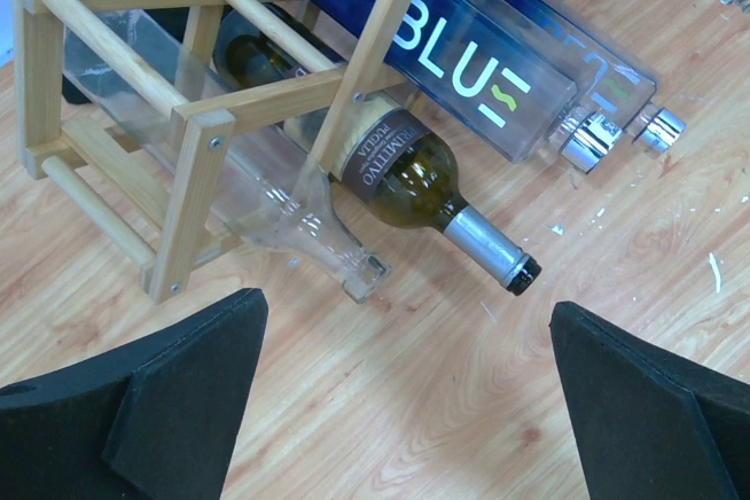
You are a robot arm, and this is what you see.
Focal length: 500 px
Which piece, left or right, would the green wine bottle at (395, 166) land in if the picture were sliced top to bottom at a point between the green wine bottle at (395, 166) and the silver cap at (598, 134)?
left
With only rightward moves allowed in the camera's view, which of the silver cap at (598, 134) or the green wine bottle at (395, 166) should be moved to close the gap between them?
the green wine bottle
